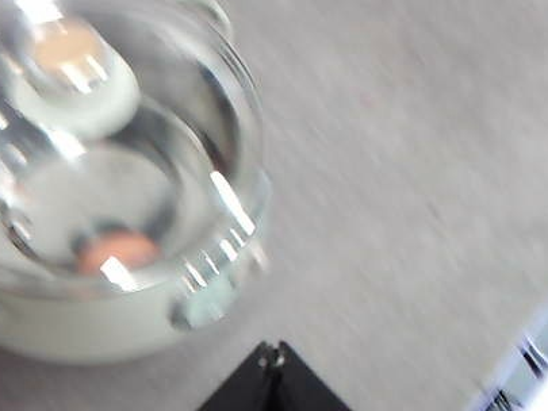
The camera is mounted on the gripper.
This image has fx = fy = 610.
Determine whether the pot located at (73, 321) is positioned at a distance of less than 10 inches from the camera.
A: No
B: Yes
A
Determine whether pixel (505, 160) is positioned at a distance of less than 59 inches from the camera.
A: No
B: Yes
B
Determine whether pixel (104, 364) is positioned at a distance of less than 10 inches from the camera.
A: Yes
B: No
B
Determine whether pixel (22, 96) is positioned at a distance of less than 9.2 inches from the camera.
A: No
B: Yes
A
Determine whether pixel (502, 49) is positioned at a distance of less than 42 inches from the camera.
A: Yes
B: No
A
